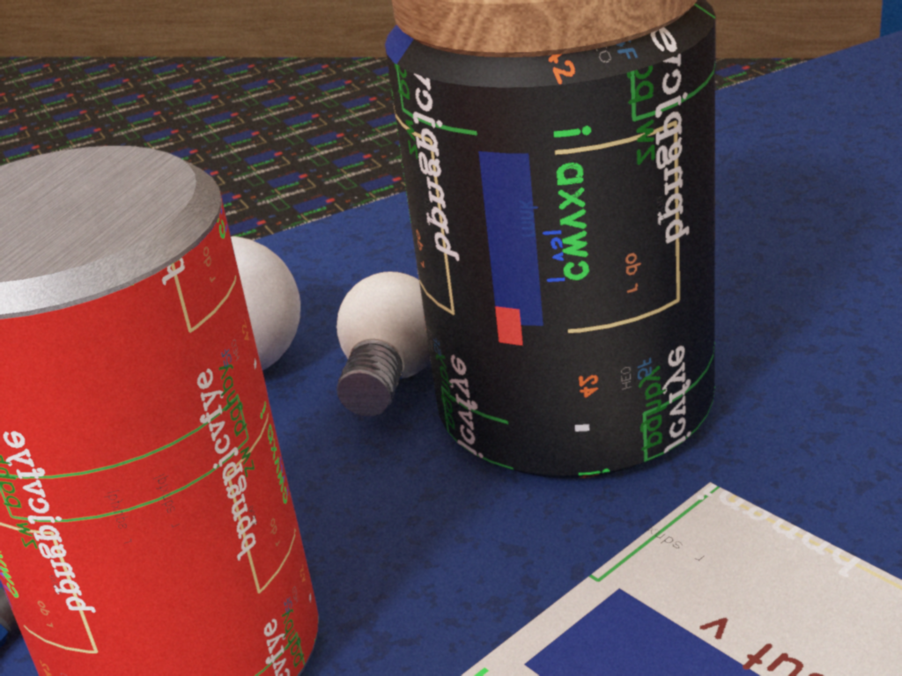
Estimate the distance between the camera and the bulb at pixel x=380, y=341.
A: 0.134 meters
B: 0.370 meters
C: 0.081 meters
D: 0.223 meters
B

Which of the spot at pixel x=395, y=180 and the spot at pixel x=783, y=652 is at the greater distance from the camera?
A: the spot at pixel x=783, y=652
B: the spot at pixel x=395, y=180
B

From the camera, how far is the spot at pixel x=803, y=532?
A: 0.185 meters
B: 0.538 meters
C: 0.315 meters
C

How far into the scene is the spot at pixel x=286, y=430, counting from the camera?
A: 0.378 meters
B: 0.766 meters
A

The bulb at pixel x=380, y=341 is how far from the spot at pixel x=682, y=404?
A: 0.092 meters
B: 0.152 meters
C: 0.253 meters
A

